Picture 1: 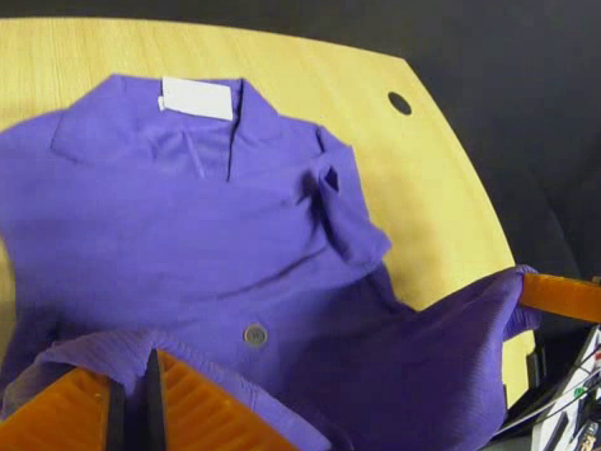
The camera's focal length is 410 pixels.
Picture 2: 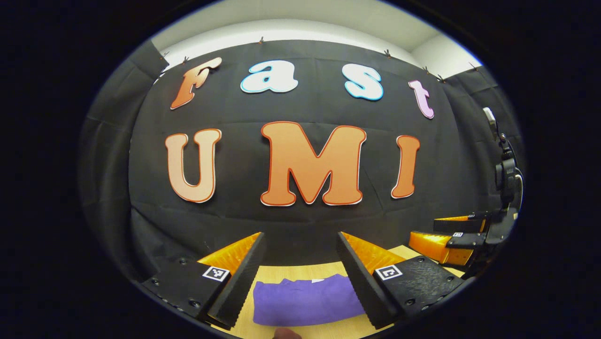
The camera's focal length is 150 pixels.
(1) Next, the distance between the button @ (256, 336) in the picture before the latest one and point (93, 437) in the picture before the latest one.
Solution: About 10.7 inches.
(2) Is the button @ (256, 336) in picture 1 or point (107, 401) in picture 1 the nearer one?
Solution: Point (107, 401) in picture 1.
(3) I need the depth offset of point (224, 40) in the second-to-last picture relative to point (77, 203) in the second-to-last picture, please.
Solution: About 8.4 inches.
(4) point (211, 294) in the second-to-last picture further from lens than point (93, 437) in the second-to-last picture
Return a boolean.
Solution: True
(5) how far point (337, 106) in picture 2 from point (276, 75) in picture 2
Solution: About 11.1 inches.
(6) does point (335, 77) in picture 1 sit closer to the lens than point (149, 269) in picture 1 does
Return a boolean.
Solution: False
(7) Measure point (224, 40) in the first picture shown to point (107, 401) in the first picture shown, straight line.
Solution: About 22.2 inches.
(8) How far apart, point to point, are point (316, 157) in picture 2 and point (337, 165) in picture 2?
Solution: About 3.0 inches.
